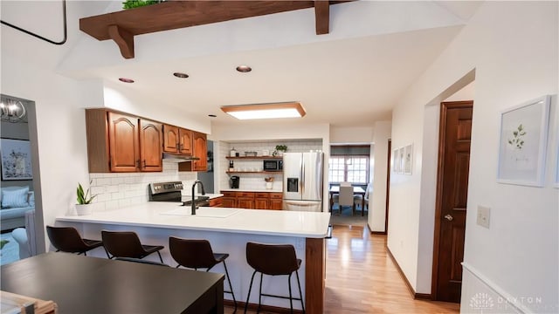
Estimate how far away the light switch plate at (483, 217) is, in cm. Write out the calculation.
Edges: (484, 206), (483, 227)
Actual span ≈ 12.0 cm
Span in pixels = √((484 − 483)² + (227 − 206)²) = 21 px
Focal length ≈ 220 px
Distance from the camera = focal length × actual span ÷ span in pixels = 220 × 12.0 ÷ 21 = 125.7 cm
